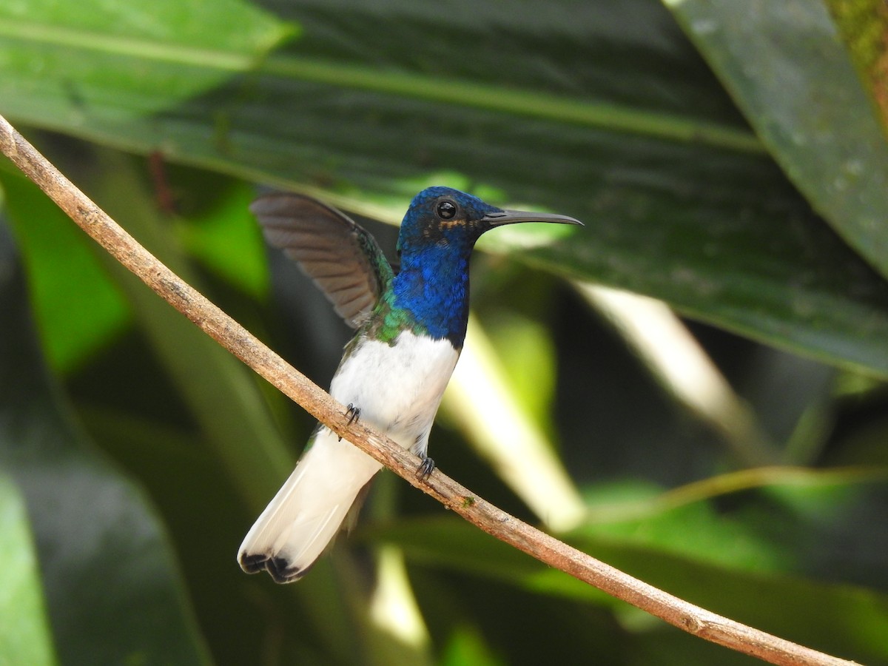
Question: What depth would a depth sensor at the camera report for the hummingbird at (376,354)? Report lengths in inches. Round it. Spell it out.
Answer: thirteen inches

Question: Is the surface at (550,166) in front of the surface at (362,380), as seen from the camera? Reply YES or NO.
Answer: NO

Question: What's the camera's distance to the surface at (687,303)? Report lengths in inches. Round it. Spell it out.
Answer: thirteen inches

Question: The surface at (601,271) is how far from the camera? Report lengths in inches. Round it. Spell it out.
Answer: thirteen inches

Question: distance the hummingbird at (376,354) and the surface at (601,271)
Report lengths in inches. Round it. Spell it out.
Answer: two inches

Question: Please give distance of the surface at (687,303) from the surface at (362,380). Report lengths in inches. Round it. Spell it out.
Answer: three inches

